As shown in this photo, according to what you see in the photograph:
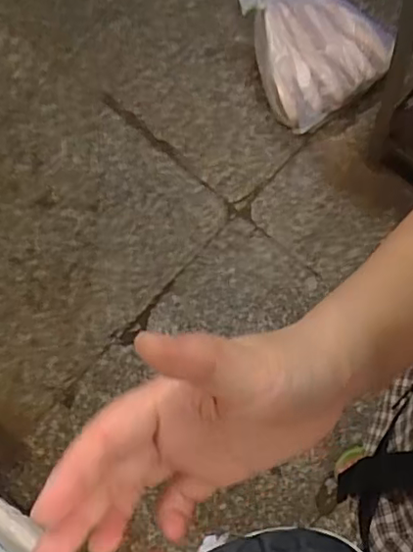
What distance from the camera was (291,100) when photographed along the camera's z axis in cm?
154.6

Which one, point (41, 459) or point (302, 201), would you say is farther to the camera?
point (302, 201)

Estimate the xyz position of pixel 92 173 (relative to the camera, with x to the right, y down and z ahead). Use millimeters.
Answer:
(-254, -227, 1511)

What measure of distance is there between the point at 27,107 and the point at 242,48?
0.553m

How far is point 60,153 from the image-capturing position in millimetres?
1592

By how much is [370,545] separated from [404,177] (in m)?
1.135

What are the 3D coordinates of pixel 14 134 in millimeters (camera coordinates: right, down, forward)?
(-454, -328, 1629)

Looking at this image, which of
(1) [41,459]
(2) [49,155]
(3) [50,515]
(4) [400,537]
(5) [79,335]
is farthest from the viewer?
(2) [49,155]

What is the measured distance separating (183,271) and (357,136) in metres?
0.529

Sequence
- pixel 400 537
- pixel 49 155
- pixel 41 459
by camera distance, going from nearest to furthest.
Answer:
pixel 400 537, pixel 41 459, pixel 49 155

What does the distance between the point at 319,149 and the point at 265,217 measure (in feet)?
0.717

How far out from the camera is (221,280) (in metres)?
1.455

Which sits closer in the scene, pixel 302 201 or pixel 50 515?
pixel 50 515

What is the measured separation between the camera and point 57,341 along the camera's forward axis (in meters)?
1.456

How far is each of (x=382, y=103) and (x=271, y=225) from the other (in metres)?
0.379

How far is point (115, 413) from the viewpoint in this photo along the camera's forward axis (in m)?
0.243

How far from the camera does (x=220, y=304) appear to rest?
1401 millimetres

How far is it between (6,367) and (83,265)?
297 millimetres

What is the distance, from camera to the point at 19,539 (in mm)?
814

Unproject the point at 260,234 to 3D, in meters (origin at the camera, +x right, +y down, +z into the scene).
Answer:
(0.134, -0.095, 1.490)

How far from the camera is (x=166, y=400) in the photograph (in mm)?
246

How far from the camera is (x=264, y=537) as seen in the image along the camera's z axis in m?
0.247

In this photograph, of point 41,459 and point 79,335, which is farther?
point 79,335
